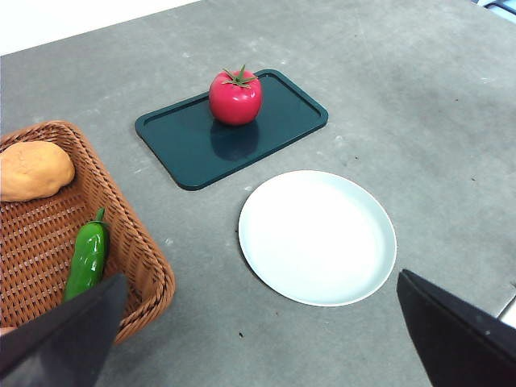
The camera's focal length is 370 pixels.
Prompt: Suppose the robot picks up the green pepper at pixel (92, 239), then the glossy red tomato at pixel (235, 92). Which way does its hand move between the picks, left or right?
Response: Right.

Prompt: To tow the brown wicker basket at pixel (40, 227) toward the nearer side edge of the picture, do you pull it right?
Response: No.

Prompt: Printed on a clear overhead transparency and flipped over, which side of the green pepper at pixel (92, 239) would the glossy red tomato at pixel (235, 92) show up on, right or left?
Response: Left.

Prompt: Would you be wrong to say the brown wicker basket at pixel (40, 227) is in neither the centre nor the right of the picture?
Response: No.

